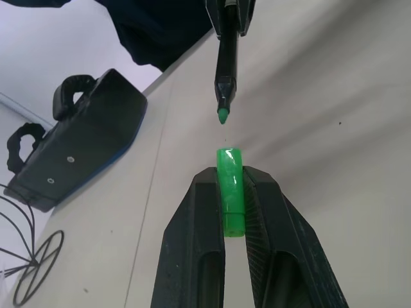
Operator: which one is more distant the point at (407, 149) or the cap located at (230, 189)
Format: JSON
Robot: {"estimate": "point at (407, 149)"}
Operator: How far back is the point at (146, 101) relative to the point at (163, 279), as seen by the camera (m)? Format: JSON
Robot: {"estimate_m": 0.566}
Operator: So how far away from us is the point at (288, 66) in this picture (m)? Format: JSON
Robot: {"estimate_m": 0.266}
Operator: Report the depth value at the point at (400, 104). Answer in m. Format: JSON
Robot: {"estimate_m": 0.155}
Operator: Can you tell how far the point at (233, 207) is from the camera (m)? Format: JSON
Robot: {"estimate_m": 0.087}
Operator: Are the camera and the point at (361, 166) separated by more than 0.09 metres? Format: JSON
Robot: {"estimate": true}
